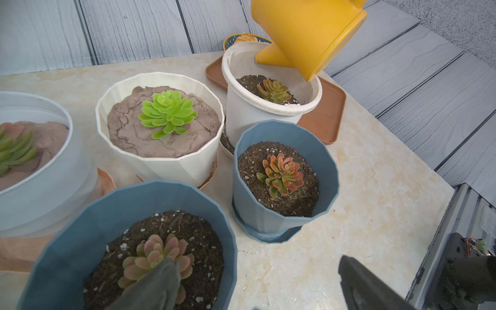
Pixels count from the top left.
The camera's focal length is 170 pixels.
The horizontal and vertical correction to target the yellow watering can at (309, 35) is 2 inches to the right and 5 inches up.
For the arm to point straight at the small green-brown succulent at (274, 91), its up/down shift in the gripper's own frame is 2 inches up.
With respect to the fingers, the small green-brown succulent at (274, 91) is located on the right.
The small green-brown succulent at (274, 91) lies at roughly 12 inches from the camera.
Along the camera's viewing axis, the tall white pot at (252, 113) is 10 inches out.
